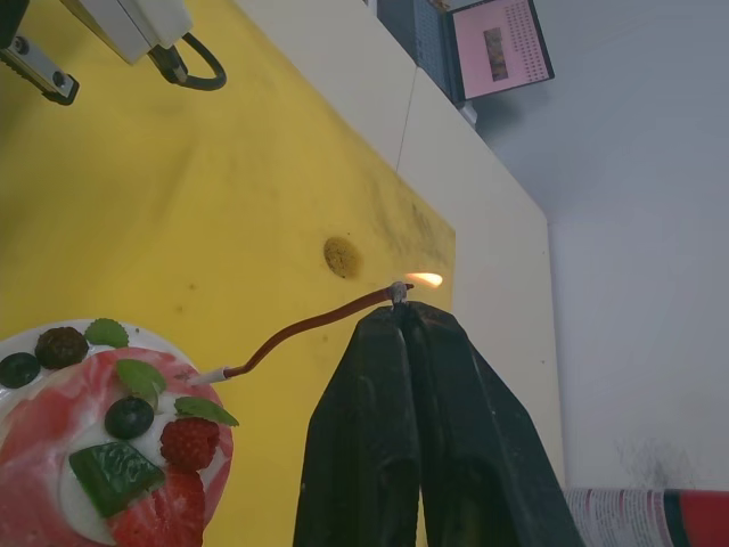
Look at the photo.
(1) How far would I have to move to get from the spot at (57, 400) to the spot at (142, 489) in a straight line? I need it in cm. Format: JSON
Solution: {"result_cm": 4.4}
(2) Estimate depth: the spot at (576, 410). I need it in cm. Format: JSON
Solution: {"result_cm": 63.6}
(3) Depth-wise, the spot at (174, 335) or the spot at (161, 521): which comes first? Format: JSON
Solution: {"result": "spot at (161, 521)"}
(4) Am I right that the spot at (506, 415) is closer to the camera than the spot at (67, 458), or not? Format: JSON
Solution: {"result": true}
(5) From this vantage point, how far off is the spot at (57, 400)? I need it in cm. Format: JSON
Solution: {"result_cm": 15.5}
